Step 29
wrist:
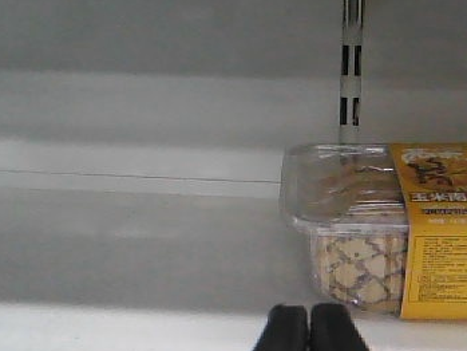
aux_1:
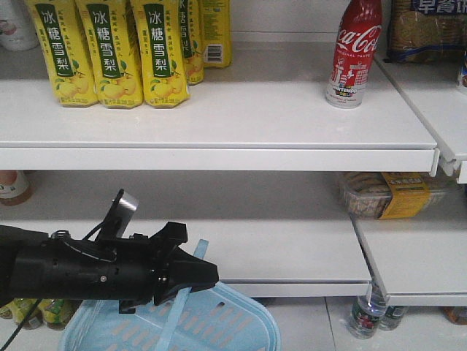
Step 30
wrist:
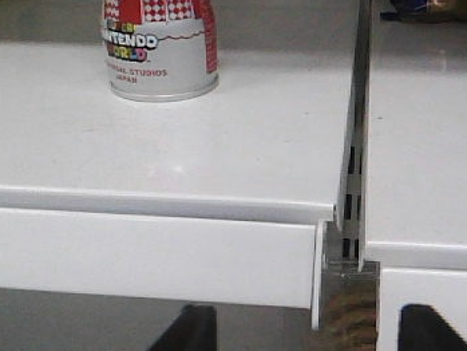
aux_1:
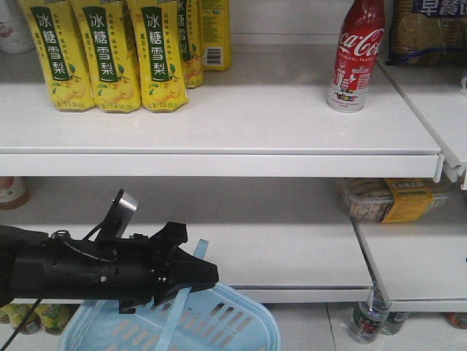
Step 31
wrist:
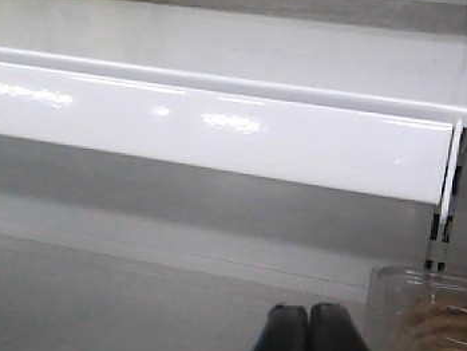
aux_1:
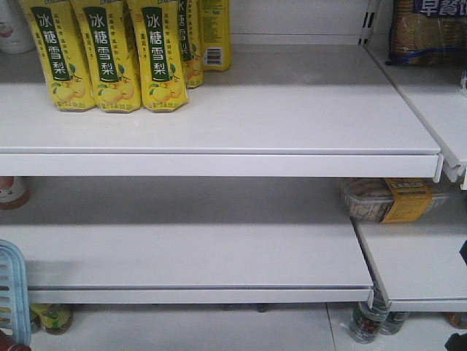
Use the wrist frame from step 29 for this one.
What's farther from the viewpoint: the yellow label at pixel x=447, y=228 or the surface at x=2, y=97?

Farther: the surface at x=2, y=97

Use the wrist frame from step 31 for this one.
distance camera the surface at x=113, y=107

It's about 25.9 centimetres away.

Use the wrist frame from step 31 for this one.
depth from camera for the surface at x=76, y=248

It's 75.8 centimetres away.

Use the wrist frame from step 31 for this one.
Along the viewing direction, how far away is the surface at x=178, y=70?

The camera is 26.1 centimetres from the surface at x=178, y=70.

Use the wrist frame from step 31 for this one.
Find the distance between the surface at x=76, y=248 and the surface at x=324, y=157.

That's roughly 56.9 centimetres.

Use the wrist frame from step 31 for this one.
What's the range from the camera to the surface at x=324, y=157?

Estimated at 23.4 centimetres.

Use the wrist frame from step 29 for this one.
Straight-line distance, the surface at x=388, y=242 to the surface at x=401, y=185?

About 5.2 centimetres, straight-line.

